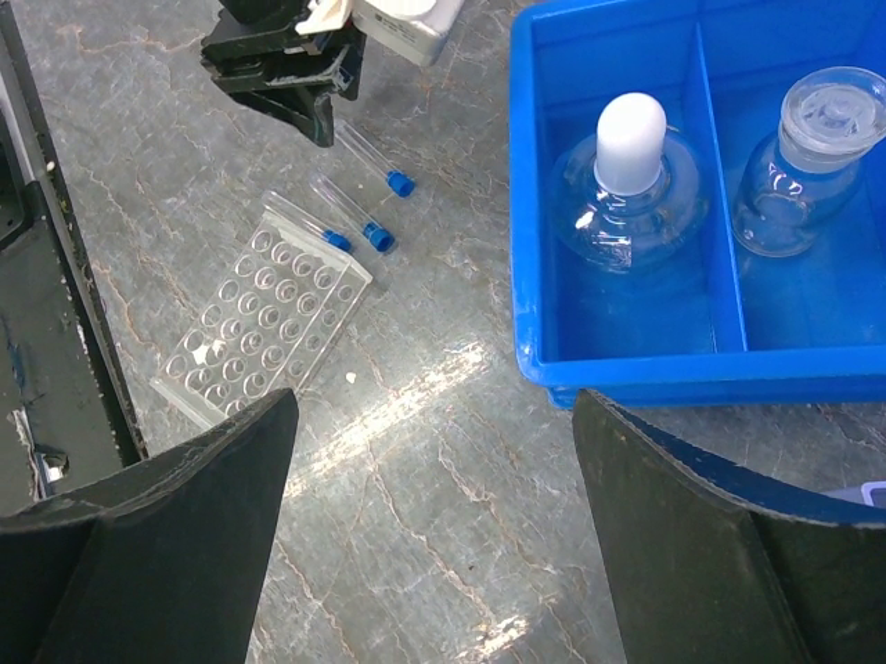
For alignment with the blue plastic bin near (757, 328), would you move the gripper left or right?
right
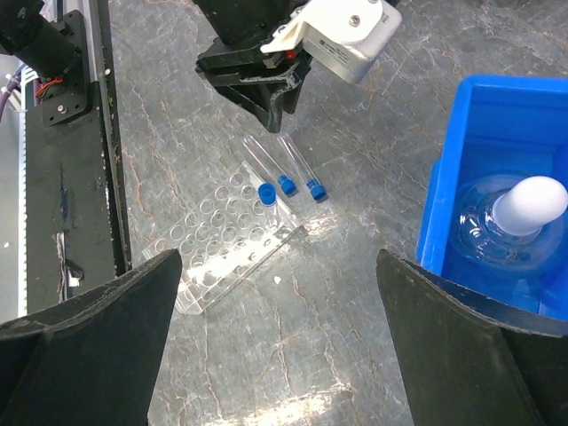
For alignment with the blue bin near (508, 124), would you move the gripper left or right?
right
